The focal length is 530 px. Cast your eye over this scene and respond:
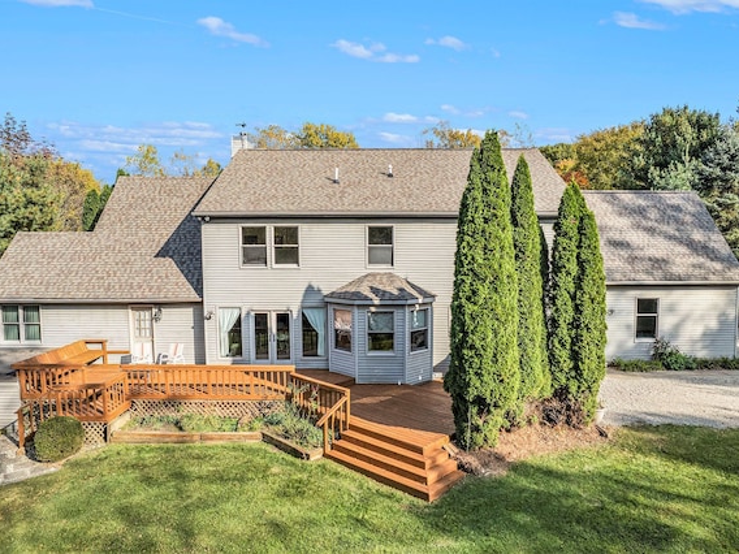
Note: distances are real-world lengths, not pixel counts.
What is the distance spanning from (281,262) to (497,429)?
8.38 m

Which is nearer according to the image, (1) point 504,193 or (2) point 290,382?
(1) point 504,193

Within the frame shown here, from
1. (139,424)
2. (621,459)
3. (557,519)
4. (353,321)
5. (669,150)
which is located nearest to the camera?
(557,519)

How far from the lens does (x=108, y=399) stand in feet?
37.0

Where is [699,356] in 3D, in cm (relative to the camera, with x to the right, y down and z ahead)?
(1090, 264, 1747)

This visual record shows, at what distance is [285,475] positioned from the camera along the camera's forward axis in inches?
375

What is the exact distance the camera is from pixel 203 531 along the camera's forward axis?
7.75 m

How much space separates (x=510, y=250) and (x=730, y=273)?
37.6 ft

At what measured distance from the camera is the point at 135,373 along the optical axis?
12.9m

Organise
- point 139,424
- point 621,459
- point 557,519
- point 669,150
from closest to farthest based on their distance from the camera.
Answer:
point 557,519 < point 621,459 < point 139,424 < point 669,150

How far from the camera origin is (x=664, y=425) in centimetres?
1177

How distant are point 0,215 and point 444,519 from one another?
830 inches

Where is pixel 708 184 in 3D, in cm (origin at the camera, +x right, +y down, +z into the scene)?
(1680, -461, 2621)

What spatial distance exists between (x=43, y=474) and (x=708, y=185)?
96.1ft

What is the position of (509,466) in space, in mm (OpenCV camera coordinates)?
(2563, 3469, 9697)

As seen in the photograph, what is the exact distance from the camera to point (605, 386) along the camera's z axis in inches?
589

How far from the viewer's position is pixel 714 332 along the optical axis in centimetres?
1739

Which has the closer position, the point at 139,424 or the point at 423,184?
the point at 139,424

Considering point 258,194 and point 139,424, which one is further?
point 258,194

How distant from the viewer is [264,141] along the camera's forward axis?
49.6 m

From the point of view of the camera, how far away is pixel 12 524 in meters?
8.17

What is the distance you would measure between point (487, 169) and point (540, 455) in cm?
558

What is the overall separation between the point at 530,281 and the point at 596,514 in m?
4.47
